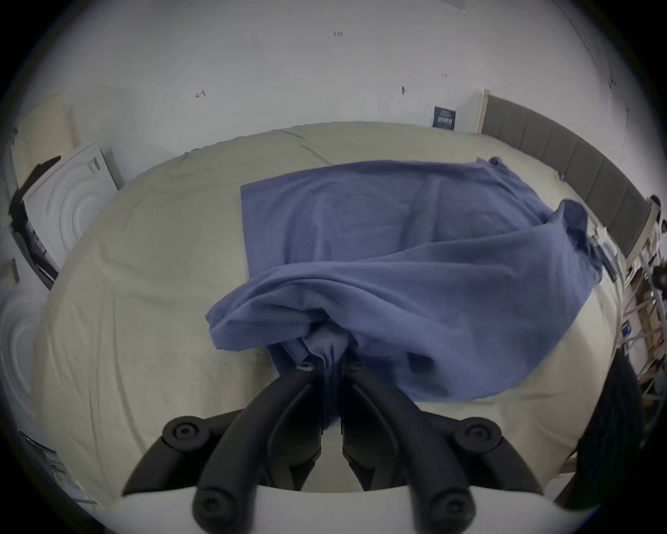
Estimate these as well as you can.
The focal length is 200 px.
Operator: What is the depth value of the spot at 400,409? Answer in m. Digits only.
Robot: 0.057
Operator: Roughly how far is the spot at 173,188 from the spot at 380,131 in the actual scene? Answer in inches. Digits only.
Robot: 24.9
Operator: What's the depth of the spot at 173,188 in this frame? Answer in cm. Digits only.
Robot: 32.1
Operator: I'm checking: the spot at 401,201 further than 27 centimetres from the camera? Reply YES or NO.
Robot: NO
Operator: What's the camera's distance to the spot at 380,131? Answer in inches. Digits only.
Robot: 21.8
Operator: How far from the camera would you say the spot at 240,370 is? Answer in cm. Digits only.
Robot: 11.2
